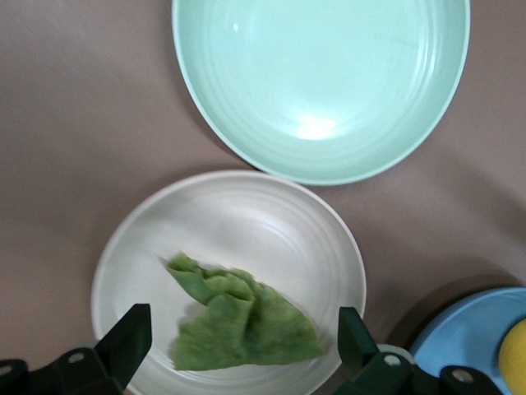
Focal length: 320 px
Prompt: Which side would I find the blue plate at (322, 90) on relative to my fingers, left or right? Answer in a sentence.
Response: For the blue plate at (322, 90), it's right.

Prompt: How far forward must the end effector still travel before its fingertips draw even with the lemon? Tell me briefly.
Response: Still 11.3 centimetres.

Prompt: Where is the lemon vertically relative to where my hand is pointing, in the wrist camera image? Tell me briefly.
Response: 8.4 centimetres down relative to the gripper axis.

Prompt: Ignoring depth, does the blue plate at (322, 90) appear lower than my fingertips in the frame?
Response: No.

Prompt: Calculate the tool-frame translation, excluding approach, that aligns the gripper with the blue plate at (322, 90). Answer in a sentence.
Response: Move 5.2 centimetres right and 13.6 centimetres up.

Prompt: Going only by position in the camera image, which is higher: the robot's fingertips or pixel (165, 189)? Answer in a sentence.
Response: In the camera image, pixel (165, 189) appears higher than the robot's fingertips.

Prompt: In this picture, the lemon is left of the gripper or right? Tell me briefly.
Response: Right for the lemon.

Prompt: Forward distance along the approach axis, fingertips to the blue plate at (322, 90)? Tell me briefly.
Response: Close to 8.0 centimetres.

